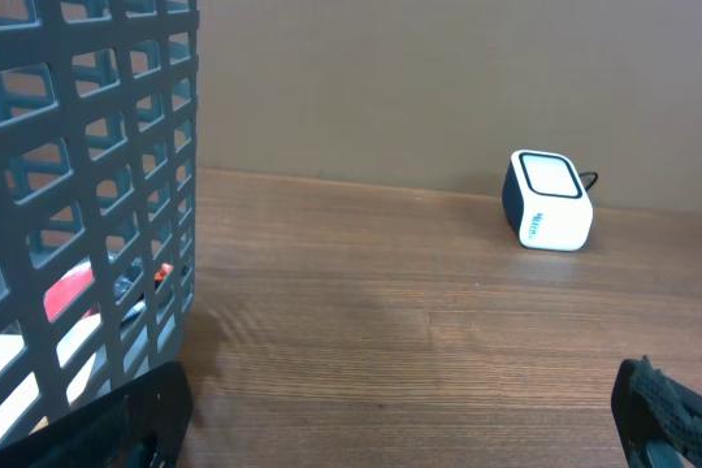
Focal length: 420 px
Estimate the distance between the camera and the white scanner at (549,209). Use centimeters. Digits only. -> 49.9
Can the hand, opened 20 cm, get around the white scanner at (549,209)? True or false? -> True.
